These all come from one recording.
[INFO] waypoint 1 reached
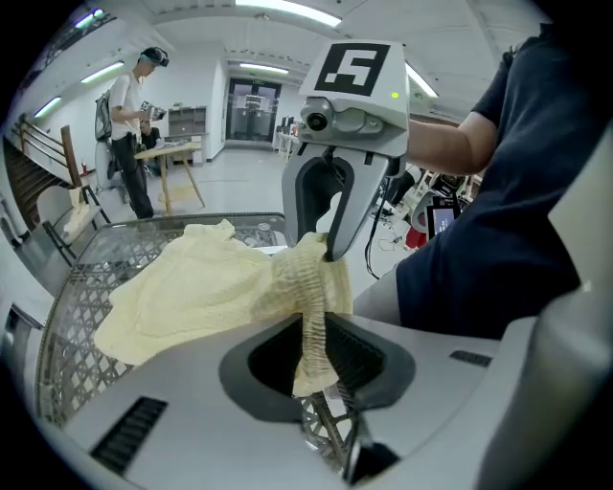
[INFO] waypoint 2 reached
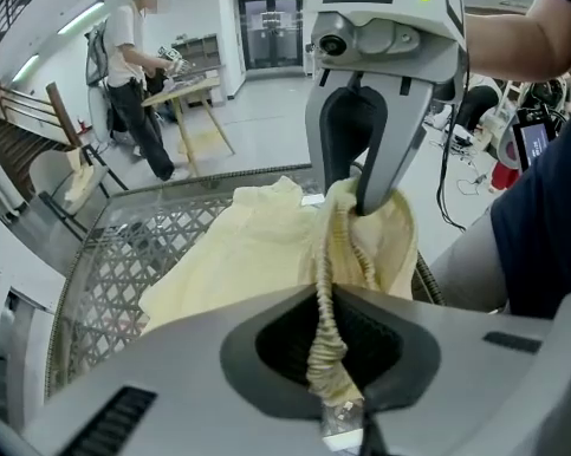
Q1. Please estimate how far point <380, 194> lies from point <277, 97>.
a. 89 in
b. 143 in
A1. b.

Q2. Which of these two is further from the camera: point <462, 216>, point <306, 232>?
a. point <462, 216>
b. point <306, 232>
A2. a.

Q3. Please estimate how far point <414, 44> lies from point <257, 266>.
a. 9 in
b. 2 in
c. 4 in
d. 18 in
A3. a.

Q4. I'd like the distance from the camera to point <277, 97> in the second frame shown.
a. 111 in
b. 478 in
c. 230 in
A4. a.

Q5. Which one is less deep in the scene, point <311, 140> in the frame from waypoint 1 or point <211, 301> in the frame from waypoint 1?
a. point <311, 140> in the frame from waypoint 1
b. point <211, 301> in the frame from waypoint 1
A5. a.

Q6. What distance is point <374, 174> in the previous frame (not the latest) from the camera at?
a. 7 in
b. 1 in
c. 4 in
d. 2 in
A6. c.

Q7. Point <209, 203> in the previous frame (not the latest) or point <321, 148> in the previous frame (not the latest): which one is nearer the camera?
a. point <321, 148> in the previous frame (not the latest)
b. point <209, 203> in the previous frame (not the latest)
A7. a.

